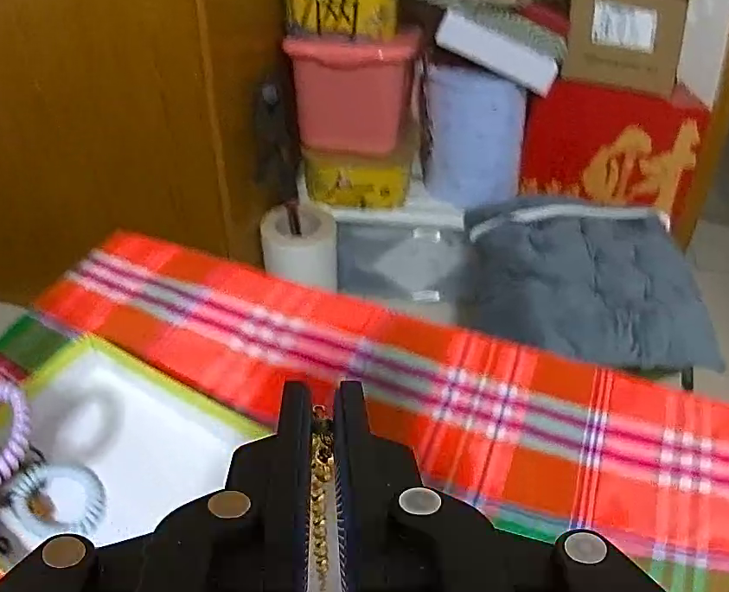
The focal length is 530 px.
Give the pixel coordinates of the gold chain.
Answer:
(321, 498)

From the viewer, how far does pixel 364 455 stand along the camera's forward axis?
9.7cm

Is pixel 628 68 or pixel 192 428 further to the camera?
pixel 628 68

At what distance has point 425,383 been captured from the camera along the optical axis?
1.135 ft

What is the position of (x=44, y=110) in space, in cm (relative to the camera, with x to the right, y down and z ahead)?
(-49.3, -28.5, 67.9)

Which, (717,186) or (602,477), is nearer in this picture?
(602,477)

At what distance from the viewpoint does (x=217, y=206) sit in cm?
76.5

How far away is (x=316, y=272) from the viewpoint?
97.5cm

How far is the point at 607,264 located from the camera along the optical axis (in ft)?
2.521

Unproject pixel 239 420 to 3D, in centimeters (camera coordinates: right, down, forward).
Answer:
(-6.9, 7.0, 28.5)

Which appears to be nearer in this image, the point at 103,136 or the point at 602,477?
the point at 602,477

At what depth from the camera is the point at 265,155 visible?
33.92 inches

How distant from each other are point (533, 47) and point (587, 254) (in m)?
0.355

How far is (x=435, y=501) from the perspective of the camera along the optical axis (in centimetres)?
8.1

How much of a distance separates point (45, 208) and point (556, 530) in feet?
3.036

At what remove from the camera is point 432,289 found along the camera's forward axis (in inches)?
42.01

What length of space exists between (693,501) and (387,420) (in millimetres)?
207

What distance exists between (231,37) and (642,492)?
0.712 meters
